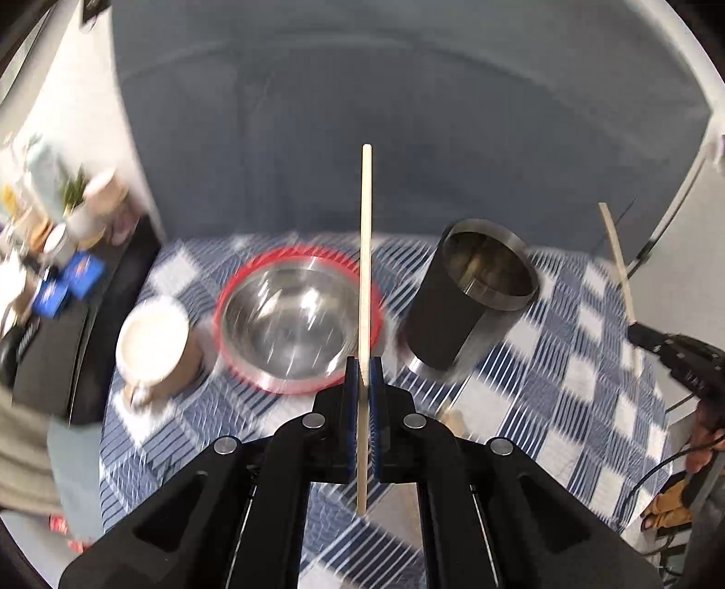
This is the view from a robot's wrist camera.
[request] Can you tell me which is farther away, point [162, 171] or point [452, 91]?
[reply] point [162, 171]
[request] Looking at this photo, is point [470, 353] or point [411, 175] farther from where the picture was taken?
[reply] point [411, 175]
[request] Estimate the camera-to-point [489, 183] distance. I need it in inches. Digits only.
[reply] 14.8
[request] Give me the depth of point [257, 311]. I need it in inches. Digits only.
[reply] 12.4
